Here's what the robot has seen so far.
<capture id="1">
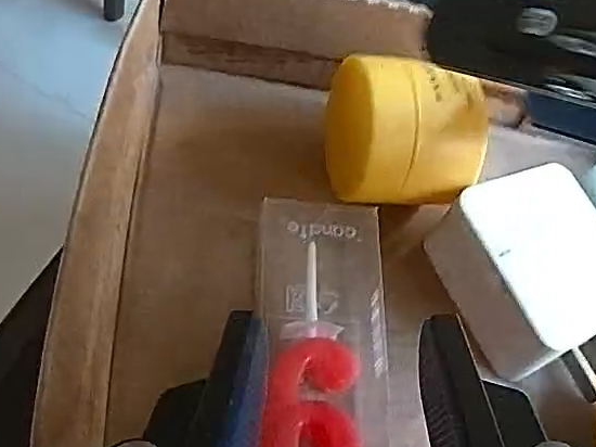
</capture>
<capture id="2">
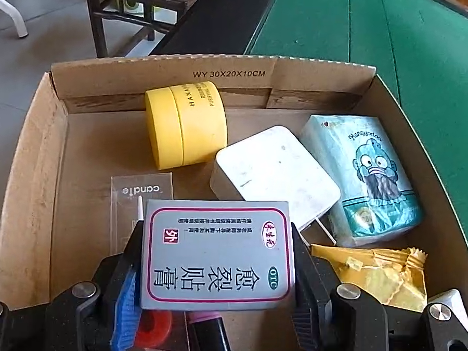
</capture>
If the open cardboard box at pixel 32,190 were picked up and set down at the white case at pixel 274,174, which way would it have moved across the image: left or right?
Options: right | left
right

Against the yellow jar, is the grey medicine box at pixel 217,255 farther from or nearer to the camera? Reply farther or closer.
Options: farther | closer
closer

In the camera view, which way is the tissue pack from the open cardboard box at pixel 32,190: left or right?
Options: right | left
right

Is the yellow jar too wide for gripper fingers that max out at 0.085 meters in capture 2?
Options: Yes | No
No

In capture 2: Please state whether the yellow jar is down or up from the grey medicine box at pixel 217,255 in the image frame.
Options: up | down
up

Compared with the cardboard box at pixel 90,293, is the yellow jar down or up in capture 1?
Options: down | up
up

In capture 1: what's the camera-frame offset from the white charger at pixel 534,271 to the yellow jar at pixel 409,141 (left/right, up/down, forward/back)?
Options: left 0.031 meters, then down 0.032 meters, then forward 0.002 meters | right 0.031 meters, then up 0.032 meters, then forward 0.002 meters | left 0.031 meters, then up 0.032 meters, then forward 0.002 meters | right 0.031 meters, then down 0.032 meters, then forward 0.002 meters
left 0.031 meters, then up 0.032 meters, then forward 0.002 meters

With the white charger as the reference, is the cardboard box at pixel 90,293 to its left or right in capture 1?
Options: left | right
left

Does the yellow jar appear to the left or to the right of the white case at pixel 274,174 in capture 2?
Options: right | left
left

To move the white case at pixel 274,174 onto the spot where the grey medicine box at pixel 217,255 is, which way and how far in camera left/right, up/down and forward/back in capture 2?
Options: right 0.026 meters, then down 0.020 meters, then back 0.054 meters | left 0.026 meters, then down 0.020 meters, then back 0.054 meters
left 0.026 meters, then down 0.020 meters, then back 0.054 meters

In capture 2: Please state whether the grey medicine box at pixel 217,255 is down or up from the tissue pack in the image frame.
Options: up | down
down

